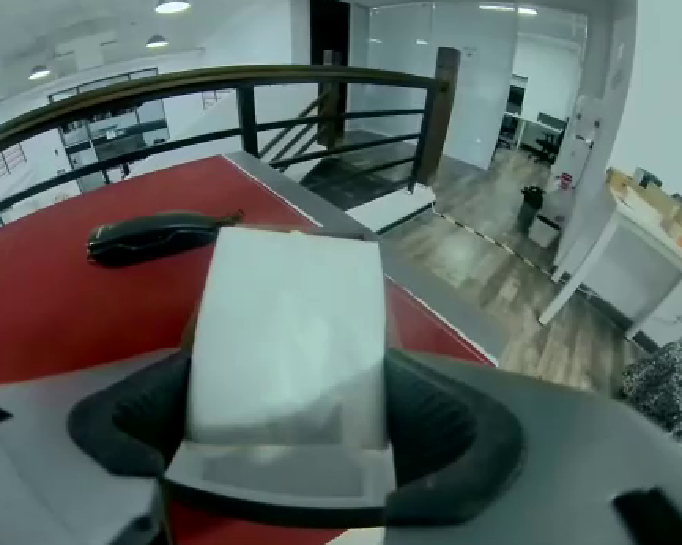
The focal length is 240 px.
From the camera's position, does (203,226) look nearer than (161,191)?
Yes

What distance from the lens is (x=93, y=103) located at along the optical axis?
1.031ft

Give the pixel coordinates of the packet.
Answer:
[285,318]

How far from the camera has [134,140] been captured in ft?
15.71

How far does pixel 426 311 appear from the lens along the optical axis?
0.29 m

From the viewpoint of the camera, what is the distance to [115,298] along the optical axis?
0.22 metres

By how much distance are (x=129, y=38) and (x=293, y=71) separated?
6.27 meters

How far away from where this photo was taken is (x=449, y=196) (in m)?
2.42

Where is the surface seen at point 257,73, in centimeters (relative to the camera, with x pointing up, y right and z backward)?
(70.5, -26.4, -62.2)

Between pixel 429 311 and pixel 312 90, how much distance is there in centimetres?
287.9

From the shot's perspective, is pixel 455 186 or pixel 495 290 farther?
pixel 455 186

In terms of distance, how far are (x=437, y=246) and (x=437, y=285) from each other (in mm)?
1545

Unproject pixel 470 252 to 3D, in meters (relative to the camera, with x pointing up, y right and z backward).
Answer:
(0.124, 0.966, -1.737)

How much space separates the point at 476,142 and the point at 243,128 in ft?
12.19

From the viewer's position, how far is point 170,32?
2.78 metres

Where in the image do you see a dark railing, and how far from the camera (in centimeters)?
[252, 92], 68.0 centimeters

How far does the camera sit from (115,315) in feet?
0.68

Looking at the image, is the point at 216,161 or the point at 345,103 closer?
the point at 216,161

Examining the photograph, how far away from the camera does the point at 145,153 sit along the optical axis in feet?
1.83
